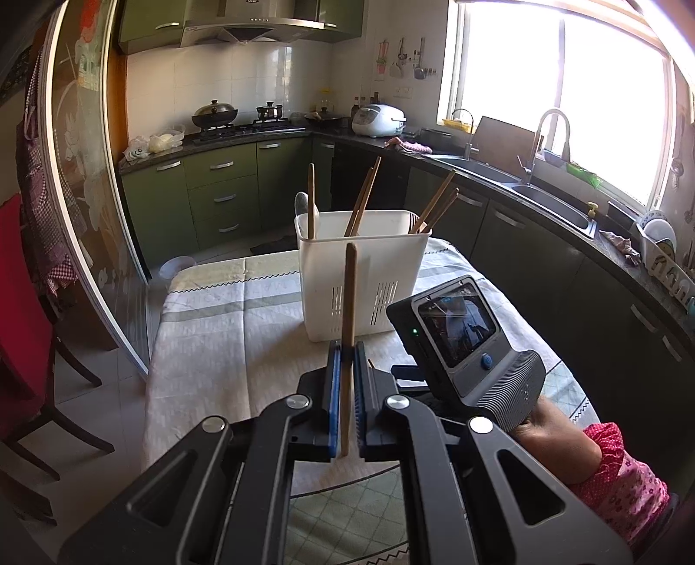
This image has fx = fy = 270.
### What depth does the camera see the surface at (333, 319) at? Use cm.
Its depth is about 32.5 centimeters.

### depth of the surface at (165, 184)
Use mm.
It's roughly 1223 millimeters from the lens.

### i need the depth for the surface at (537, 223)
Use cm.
Somewhere near 68.7 centimeters.

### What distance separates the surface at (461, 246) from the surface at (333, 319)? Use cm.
I get 85.0 centimeters.

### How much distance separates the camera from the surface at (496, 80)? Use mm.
The depth is 1037 millimeters.

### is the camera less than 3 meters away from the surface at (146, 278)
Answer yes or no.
Yes.

